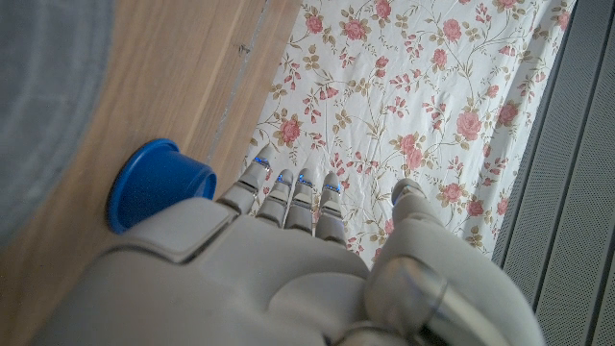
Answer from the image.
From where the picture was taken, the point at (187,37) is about 170 millimeters away.
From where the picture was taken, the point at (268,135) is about 594 millimeters away.
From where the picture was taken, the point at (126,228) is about 167 millimeters away.
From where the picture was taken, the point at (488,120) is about 673 millimeters away.
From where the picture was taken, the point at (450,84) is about 664 millimeters away.
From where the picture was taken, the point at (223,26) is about 218 millimeters away.
